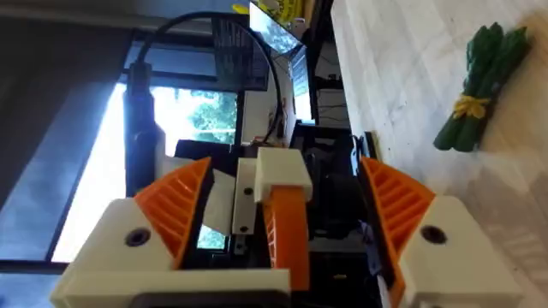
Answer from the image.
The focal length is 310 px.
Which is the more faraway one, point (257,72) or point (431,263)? Between point (257,72) and point (431,263), the greater distance from the camera belongs to point (257,72).
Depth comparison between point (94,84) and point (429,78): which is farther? In terms of distance to the camera, between point (94,84) and point (429,78) the larger belongs to point (94,84).
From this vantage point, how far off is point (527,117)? Seen from the camera, point (527,117) lies at a depth of 0.213 m.
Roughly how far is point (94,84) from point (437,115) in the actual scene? The estimated distance from point (437,115) to point (94,84) is 3.376 m.
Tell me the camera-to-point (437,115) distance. In camera coordinates, point (437,115) has a depth of 0.315 m.
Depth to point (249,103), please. The depth of point (249,103) is 3.158 m.
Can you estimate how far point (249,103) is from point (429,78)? The straight-line distance between point (429,78) and point (249,103) is 2.885 m.
